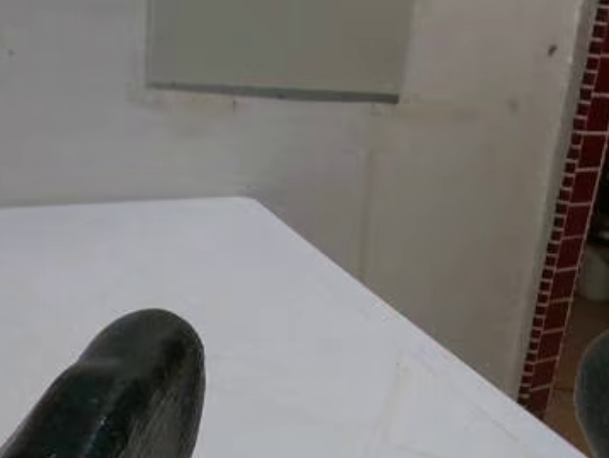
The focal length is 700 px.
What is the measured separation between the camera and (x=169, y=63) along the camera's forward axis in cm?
78.8

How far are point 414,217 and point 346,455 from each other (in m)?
0.632

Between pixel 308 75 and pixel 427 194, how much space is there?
23.5 cm

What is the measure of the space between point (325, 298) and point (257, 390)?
16.2 cm

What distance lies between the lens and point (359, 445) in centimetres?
35.1

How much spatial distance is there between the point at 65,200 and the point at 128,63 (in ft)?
0.557

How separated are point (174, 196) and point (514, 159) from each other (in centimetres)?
48.5

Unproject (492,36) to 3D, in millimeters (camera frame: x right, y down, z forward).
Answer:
(250, -254, 913)

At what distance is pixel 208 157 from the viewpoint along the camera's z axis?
0.834m

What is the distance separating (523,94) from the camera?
0.959 m

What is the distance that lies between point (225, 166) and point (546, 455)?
1.887 ft

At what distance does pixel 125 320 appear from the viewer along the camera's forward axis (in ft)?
0.327

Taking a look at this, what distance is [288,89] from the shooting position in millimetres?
838

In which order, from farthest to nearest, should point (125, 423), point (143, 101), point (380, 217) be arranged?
point (380, 217) > point (143, 101) > point (125, 423)

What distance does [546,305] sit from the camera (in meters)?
1.052

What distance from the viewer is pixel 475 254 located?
3.297 feet

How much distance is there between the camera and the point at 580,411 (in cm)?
9.9

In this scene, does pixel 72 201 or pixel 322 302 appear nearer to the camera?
pixel 322 302

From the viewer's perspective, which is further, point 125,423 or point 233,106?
point 233,106

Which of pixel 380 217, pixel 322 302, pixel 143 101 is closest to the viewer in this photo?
pixel 322 302

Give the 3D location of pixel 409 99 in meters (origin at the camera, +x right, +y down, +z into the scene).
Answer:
(0.136, -0.167, 0.892)

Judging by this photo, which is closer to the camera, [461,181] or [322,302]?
[322,302]

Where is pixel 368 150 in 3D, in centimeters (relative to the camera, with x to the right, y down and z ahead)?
(8.4, -10.1, 89.2)
